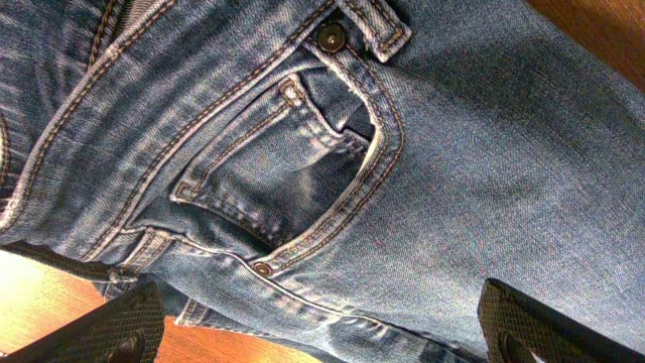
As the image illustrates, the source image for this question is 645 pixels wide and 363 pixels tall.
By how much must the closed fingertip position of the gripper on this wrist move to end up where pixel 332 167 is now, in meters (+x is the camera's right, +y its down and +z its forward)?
(0.006, -0.042, 0.086)

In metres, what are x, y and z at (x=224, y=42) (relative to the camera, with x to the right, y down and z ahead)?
(-0.045, -0.064, 0.149)

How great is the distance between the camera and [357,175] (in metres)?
0.182

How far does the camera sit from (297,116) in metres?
0.167

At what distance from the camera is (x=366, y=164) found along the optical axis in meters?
0.178

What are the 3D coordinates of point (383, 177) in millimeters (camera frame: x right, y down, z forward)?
(33, -3, 181)

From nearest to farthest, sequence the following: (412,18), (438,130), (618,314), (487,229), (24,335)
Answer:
(412,18) < (438,130) < (487,229) < (618,314) < (24,335)

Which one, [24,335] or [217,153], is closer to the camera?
[217,153]

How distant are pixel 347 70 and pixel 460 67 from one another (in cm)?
5.3

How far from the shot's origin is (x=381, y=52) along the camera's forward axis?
0.151m

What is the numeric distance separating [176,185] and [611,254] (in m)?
0.264

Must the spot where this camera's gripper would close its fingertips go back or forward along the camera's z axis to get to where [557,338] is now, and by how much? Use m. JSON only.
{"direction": "back", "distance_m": 0.031}

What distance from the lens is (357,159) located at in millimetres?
178

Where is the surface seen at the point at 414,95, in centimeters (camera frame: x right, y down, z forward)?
(4.4, -4.2, 15.8)

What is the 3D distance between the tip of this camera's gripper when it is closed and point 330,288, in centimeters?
13.7

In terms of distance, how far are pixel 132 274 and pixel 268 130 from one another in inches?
5.33

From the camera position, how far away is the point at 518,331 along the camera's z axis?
77mm

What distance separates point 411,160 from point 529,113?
0.199 feet

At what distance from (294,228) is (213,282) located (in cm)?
7.8

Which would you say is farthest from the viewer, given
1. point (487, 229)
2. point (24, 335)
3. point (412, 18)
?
point (24, 335)

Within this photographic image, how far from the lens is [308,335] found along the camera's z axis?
25.3 cm

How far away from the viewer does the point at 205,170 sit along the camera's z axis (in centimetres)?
18.7

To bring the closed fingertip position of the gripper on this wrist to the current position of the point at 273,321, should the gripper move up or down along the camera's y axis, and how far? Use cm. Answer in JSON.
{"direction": "down", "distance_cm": 7.0}

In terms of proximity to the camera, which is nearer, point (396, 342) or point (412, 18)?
point (412, 18)

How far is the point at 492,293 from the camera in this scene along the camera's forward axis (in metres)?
0.089

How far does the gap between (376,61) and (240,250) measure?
0.465 ft

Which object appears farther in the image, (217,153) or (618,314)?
(618,314)
